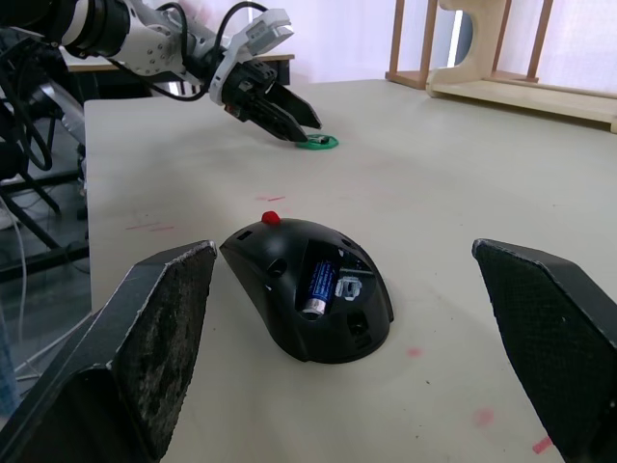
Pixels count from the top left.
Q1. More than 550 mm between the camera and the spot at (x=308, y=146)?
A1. No

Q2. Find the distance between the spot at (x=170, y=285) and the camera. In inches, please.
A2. 2.9 in

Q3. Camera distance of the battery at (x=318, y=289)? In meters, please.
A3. 0.171 m

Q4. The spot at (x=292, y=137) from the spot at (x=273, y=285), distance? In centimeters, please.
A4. 27.2 cm

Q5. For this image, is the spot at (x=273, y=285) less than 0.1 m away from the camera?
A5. No

